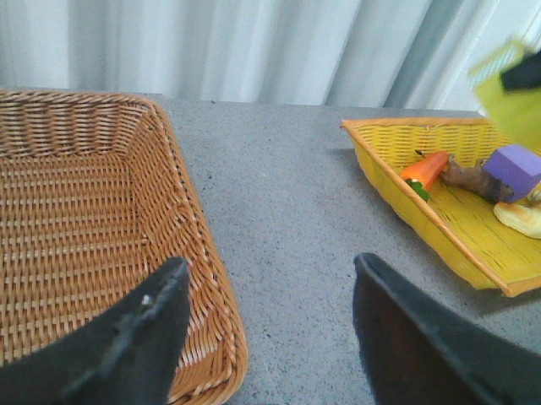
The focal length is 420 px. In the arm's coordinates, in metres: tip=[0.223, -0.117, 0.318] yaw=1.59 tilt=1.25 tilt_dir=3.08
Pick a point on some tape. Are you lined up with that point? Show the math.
Tape: at (511, 101)
Spot straight below the gripper: below the picture
Error right in the picture ≈ 0.173 m
Error up in the picture ≈ 0.197 m
Picture right, in the arm's axes = (cos(yaw), sin(yaw)) = (cos(1.59), sin(1.59)) = (-0.019, 1.000)
Picture up, in the arm's axes = (-sin(yaw), cos(yaw)) = (-1.000, -0.019)
Move = error right × picture right + error up × picture up = 0.173 × (-0.019, 1.000) + 0.197 × (-1.000, -0.019) = (-0.200, 0.169) m
New position = tip + move = (0.223, -0.117) + (-0.200, 0.169) = (0.023, 0.052) m
Distance to move = √((-0.200)² + 0.169²) = 0.262 m
Lined up (within 0.02 m)? 0.262 ≥ 0.02, so no
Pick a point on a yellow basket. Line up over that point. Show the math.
Yellow basket: at (439, 229)
Spot straight below the gripper: below the picture
Error right in the picture ≈ 0.218 m
Error up in the picture ≈ 0.227 m
Picture right, in the arm's axes = (cos(yaw), sin(yaw)) = (cos(1.59), sin(1.59)) = (-0.019, 1.000)
Picture up, in the arm's axes = (-sin(yaw), cos(yaw)) = (-1.000, -0.019)
Move = error right × picture right + error up × picture up = 0.218 × (-0.019, 1.000) + 0.227 × (-1.000, -0.019) = (-0.231, 0.214) m
New position = tip + move = (0.223, -0.117) + (-0.231, 0.214) = (-0.008, 0.097) m
Distance to move = √((-0.231)² + 0.214²) = 0.315 m
Already lined up (within 0.02 m)? 0.315 ≥ 0.02, so no
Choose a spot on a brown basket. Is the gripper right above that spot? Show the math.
Brown basket: at (85, 212)
Spot straight below the gripper: below the picture
Error right in the picture ≈ -0.114 m
Error up in the picture ≈ 0.207 m
Picture right, in the arm's axes = (cos(yaw), sin(yaw)) = (cos(1.59), sin(1.59)) = (-0.019, 1.000)
Picture up, in the arm's axes = (-sin(yaw), cos(yaw)) = (-1.000, -0.019)
Move = error right × picture right + error up × picture up = -0.114 × (-0.019, 1.000) + 0.207 × (-1.000, -0.019) = (-0.205, -0.118) m
New position = tip + move = (0.223, -0.117) + (-0.205, -0.118) = (0.018, -0.235) m
Distance to move = √((-0.205)² + (-0.118)²) = 0.237 m
Lined up (within 0.02 m)? 0.237 ≥ 0.02, so no
